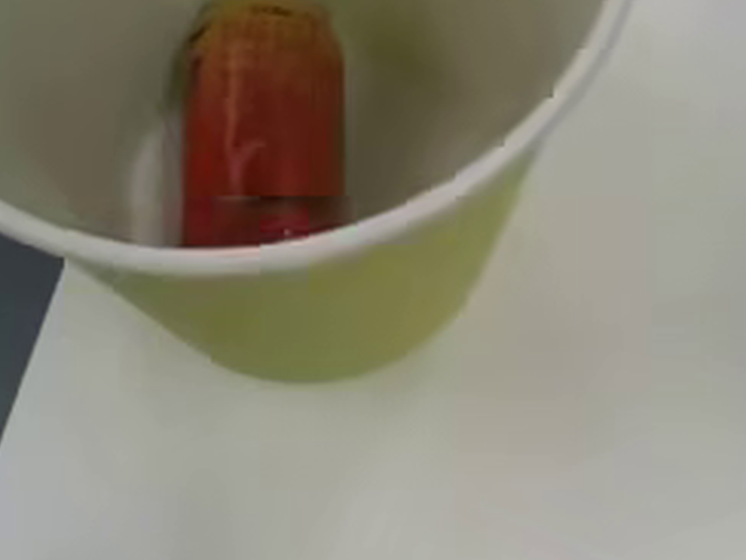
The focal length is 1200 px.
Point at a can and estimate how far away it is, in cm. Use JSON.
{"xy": [267, 93], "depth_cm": 43.9}
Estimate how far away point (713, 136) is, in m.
0.53
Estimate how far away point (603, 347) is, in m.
0.50
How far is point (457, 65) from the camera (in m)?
0.51
